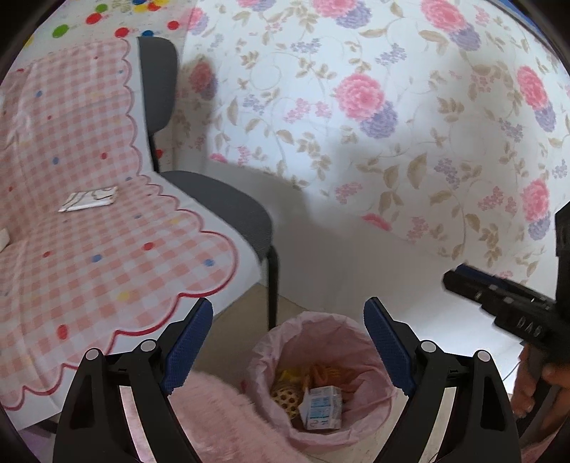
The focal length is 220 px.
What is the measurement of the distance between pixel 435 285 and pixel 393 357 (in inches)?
21.46

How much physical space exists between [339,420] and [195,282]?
15.96 inches

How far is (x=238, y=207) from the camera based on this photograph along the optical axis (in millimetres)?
318

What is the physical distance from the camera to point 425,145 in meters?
0.358

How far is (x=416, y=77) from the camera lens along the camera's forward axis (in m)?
0.291

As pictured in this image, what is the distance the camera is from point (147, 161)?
392 millimetres

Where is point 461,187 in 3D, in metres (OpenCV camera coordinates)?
(0.378, -0.119, 0.353)

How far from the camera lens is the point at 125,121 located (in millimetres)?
308

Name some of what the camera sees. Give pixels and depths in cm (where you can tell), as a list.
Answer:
- blue-and-white milk carton (322, 406): 37.5 cm
- flat white crinkled wrapper (88, 199)
- pink checked scalloped cloth (106, 256): 19.6 cm
- pink-lined round bin (356, 327): 41.5 cm

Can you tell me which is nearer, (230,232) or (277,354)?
(230,232)

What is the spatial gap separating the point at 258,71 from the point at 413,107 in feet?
1.266

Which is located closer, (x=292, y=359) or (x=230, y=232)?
(x=230, y=232)

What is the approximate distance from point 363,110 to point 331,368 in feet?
1.974

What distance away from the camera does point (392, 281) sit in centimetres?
54.4

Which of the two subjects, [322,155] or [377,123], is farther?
[322,155]

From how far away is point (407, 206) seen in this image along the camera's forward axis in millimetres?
440

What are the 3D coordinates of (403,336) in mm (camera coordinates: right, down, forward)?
(47, 38, 74)

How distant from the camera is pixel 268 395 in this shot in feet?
0.948
